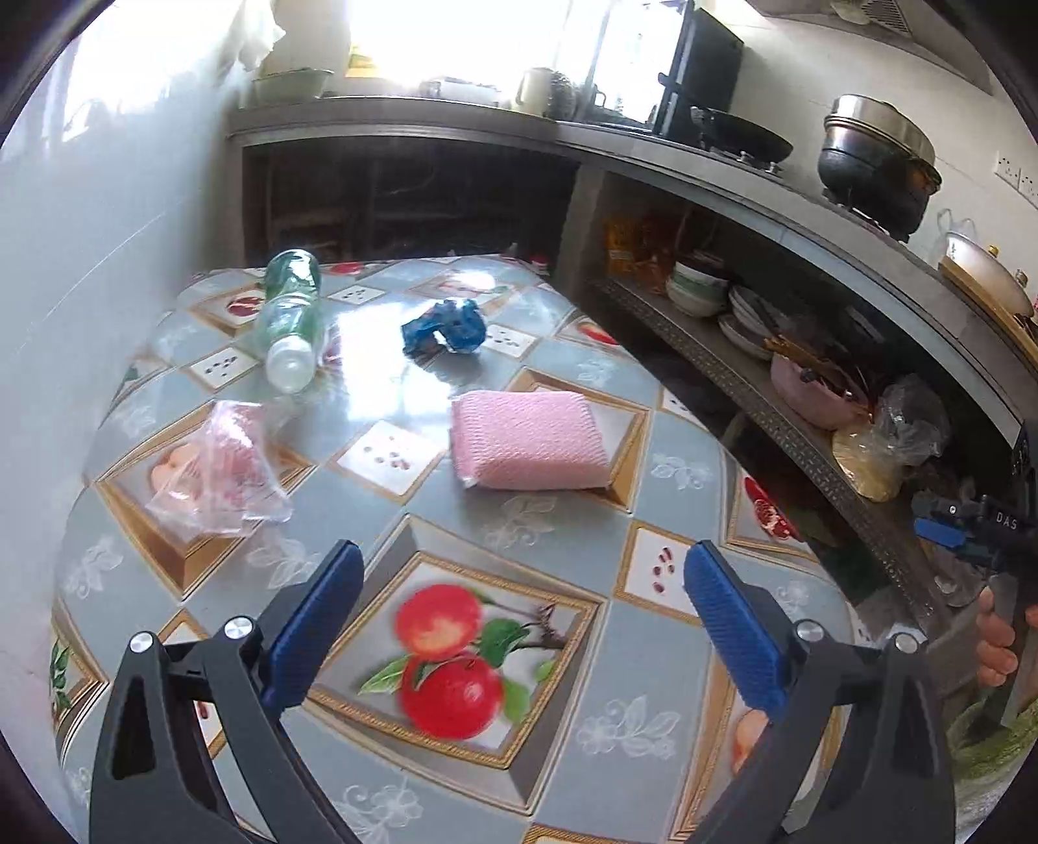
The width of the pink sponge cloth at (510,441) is 0.107 meters.
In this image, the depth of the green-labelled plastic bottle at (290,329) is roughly 0.276 meters.
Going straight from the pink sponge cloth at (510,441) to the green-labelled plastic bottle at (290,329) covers 0.200 meters.
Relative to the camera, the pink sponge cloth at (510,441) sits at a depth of 0.261 meters.
